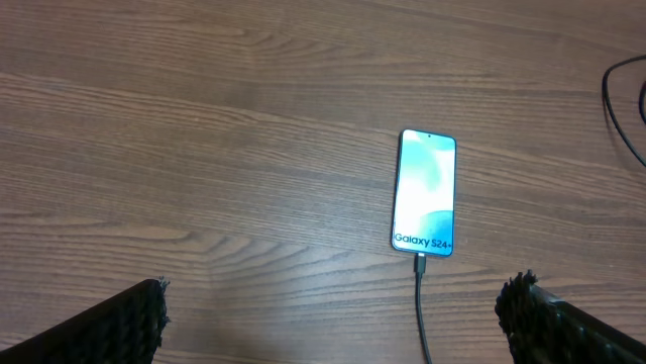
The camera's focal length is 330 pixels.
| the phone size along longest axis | 16 cm |
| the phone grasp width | 8 cm |
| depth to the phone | 41 cm |
